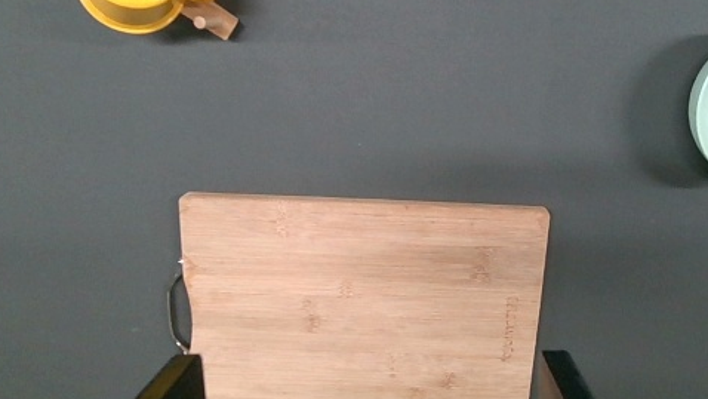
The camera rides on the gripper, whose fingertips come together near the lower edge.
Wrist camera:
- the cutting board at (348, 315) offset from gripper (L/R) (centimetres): left 4.8
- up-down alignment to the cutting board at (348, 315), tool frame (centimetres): down 10.4
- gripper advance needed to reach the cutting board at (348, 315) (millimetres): 367
